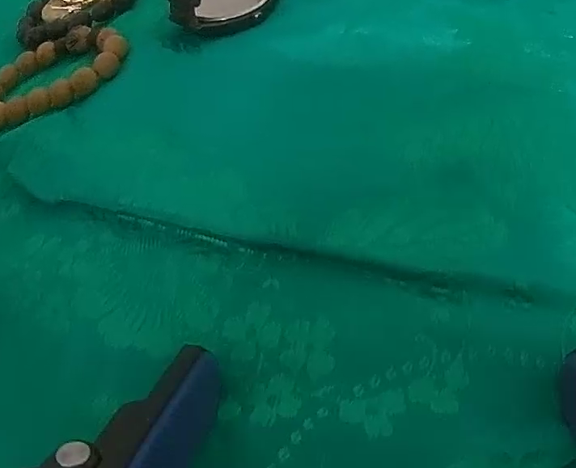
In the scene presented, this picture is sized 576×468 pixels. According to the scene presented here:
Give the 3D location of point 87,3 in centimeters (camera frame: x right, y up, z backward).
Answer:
(-11.1, 11.6, -22.6)

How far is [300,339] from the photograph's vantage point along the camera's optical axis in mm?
115

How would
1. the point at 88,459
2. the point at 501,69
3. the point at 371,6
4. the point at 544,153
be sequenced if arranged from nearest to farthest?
1. the point at 88,459
2. the point at 544,153
3. the point at 501,69
4. the point at 371,6

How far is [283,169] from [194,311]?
48 millimetres

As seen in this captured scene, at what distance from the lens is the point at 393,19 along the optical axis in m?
0.177

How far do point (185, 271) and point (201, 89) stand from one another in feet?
0.235

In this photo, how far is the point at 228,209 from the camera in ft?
0.452

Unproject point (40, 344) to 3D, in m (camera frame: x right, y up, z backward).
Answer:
(-0.071, -0.031, -0.125)

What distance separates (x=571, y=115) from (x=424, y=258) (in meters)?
0.073

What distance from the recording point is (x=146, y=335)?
0.122 m

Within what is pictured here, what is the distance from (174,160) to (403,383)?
0.095m

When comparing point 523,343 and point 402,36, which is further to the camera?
point 402,36

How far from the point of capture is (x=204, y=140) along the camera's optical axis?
0.155 metres

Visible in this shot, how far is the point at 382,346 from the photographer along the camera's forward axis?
11.1 cm

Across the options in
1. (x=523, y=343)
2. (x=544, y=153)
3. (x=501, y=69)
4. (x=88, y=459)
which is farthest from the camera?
(x=501, y=69)

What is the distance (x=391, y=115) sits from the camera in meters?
0.148

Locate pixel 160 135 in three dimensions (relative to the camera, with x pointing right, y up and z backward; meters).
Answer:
(-0.043, 0.032, -0.159)

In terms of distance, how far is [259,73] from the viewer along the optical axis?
16.9 centimetres

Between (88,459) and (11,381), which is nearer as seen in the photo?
(88,459)

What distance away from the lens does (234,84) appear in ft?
0.551

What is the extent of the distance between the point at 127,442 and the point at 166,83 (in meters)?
0.133

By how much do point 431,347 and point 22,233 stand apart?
12.8 centimetres

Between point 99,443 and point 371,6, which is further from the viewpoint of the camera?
point 371,6
